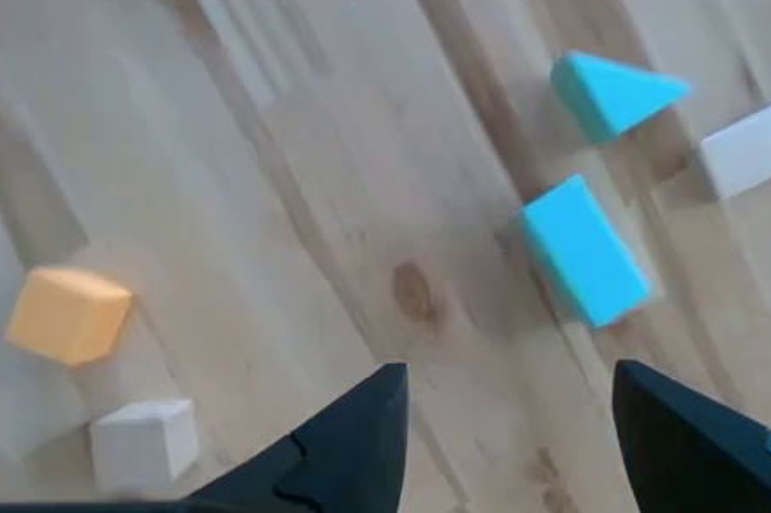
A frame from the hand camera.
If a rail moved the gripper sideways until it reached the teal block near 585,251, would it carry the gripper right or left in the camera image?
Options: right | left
right

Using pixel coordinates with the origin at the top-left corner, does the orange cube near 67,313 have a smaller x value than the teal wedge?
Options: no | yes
yes

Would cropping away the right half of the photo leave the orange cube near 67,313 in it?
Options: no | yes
yes

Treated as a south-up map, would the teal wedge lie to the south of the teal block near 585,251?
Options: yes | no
yes

